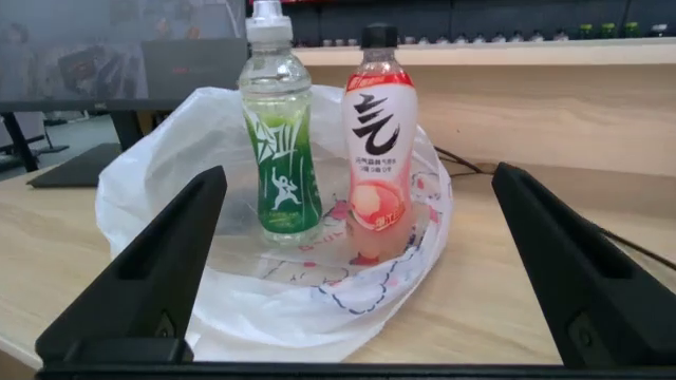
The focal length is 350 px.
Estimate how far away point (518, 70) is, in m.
0.496
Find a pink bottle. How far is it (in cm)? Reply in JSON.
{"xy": [377, 157], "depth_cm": 29.4}
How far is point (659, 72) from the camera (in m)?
0.440
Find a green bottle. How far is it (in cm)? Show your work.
Pixel: (279, 157)
Opposite edges: (246, 124), (309, 119)
Size in pixels = sqrt((309 - 246)^2 + (124 - 119)^2) = 63 px
Actual size: about 6.0 cm
Depth = focal length * actual size / size in pixels = 350 * 6.0 / 63 = 33.3 cm
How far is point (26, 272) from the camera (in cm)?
36.3
